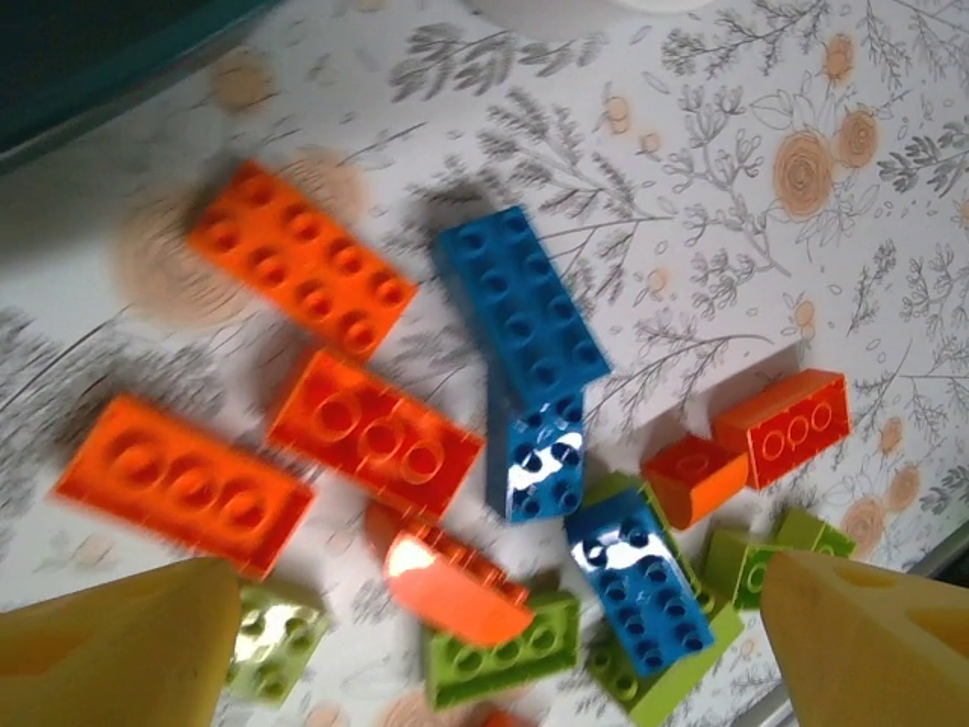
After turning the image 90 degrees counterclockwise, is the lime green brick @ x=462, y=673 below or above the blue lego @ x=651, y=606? below
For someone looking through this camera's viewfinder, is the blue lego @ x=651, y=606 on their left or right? right
